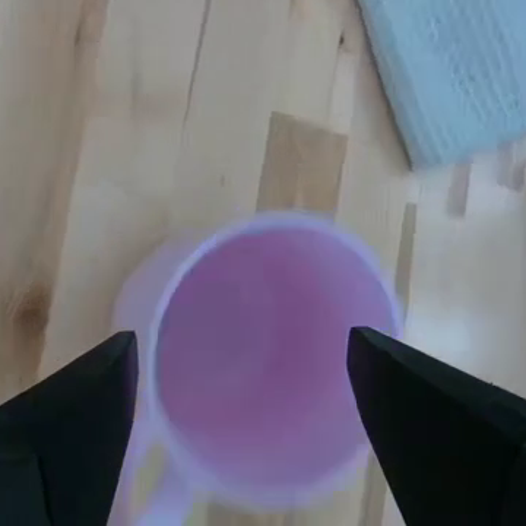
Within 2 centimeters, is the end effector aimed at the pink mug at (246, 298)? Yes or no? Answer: No.
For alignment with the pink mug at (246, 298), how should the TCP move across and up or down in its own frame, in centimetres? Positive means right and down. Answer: (1.1, 3.0)
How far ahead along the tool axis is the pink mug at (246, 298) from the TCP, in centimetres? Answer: 9.8
